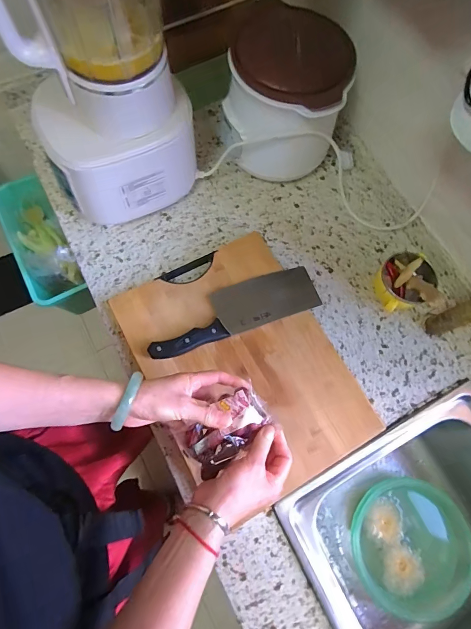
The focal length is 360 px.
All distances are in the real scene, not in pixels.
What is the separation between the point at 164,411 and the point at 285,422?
22.7 centimetres

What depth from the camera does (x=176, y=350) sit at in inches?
21.73

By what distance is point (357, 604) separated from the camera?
67.4cm

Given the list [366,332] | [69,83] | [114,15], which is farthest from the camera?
[366,332]

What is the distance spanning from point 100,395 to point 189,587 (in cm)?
19.6

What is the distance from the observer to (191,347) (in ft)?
1.83

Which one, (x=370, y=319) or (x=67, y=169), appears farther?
(x=370, y=319)

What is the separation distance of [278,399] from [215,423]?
0.542 ft

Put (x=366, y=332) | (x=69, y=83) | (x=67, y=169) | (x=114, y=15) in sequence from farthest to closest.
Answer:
(x=366, y=332)
(x=67, y=169)
(x=69, y=83)
(x=114, y=15)

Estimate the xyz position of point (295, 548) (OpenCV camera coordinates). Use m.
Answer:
(0.087, 0.338, 0.514)

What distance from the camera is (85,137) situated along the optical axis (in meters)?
0.53

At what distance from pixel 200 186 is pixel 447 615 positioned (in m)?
0.90

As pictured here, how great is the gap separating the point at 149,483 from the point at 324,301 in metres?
0.86

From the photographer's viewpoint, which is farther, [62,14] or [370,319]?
[370,319]

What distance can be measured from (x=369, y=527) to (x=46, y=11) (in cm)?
92.2

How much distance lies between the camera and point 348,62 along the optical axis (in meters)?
0.54

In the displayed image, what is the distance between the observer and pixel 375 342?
62.4 cm

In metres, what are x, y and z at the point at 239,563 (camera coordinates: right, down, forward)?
(0.005, 0.352, 0.505)

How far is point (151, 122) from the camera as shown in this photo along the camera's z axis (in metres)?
0.53

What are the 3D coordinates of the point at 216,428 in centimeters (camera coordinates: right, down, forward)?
(-2.2, 13.5, 42.0)

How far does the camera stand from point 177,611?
0.31 meters

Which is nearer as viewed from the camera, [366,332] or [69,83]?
[69,83]

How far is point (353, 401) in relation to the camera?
1.835 feet
